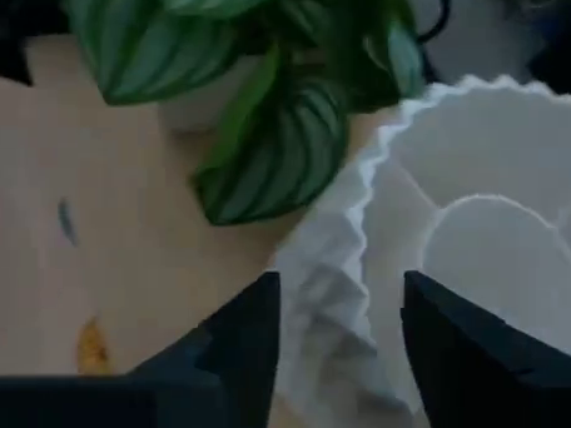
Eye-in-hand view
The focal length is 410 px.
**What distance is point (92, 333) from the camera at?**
11.6 inches

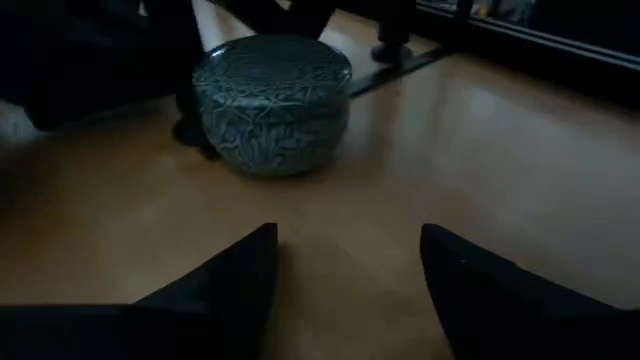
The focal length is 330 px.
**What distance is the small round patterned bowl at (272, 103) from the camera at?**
4.4 inches

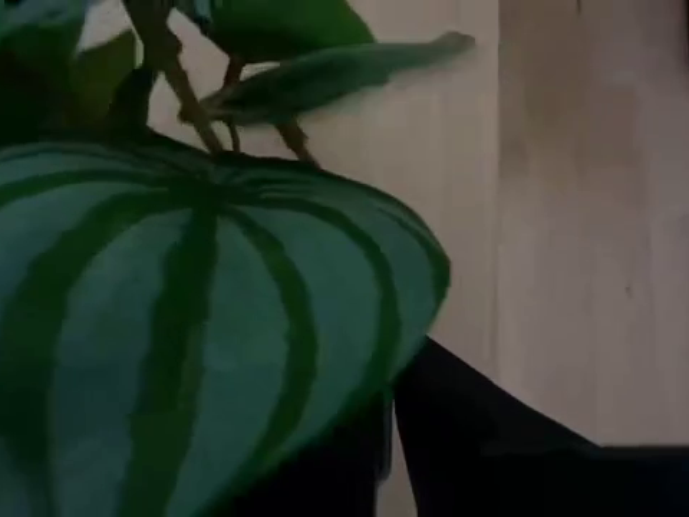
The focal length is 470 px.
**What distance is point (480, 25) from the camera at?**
8.3 inches

